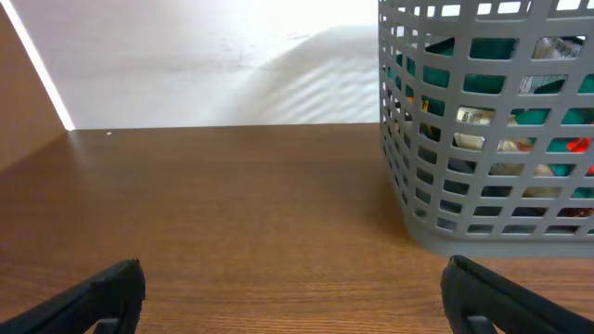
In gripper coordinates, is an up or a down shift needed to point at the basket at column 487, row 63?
It's up.
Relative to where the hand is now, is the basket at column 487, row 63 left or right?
For the basket at column 487, row 63, it's right.
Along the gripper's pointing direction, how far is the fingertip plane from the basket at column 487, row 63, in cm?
Something like 12.6 centimeters.
